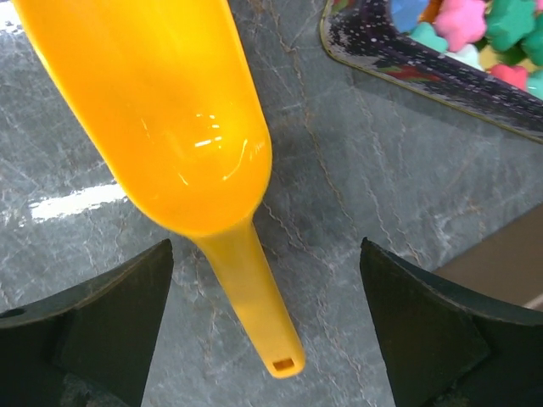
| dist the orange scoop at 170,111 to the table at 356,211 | 113 mm. |
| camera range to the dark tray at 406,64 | 128 mm. |
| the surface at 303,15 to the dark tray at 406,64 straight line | 54 mm. |
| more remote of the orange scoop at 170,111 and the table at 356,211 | The table. |
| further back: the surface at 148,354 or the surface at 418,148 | The surface at 418,148. |
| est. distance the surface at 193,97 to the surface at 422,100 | 121 mm. |
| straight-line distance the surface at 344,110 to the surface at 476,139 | 84 mm. |
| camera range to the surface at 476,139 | 189 mm. |
